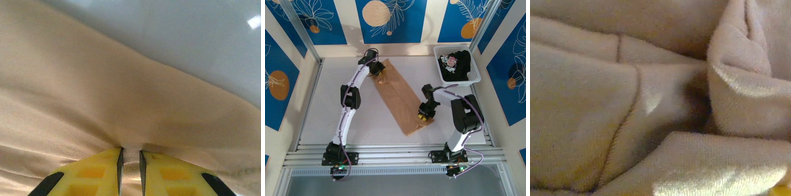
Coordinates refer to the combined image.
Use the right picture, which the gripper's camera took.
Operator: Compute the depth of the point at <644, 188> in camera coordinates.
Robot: About 0.078 metres.
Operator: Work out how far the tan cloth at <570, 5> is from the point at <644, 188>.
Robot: About 0.045 metres.
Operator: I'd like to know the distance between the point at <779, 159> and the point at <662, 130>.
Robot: About 0.030 metres.
